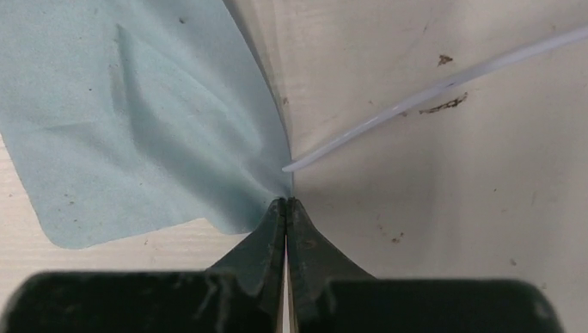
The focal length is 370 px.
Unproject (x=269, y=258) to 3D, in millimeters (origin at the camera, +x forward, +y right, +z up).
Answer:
(86, -6, -21)

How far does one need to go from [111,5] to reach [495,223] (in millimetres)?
170

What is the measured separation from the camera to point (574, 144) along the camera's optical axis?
136 mm

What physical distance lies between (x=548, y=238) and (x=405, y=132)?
0.071 m

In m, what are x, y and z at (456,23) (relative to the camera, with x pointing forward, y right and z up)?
(0.130, 0.057, 0.050)

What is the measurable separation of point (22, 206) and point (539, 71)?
8.61 inches

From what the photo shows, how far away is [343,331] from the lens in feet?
0.100

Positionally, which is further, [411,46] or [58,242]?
[58,242]

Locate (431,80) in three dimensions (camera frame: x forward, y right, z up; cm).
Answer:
(13.6, 5.0, 3.1)

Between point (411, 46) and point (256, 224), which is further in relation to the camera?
point (256, 224)

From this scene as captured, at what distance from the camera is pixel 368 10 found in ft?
0.433

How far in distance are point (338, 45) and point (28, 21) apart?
0.122 m

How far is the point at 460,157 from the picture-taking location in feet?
0.464

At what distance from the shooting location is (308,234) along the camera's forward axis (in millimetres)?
103

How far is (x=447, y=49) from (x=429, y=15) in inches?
0.53

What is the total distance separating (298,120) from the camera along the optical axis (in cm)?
14.4

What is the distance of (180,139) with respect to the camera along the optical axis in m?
0.149

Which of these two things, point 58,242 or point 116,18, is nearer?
point 116,18

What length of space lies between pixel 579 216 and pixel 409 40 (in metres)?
0.094

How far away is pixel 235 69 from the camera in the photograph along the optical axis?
0.139 m

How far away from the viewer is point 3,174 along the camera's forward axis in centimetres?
16.2
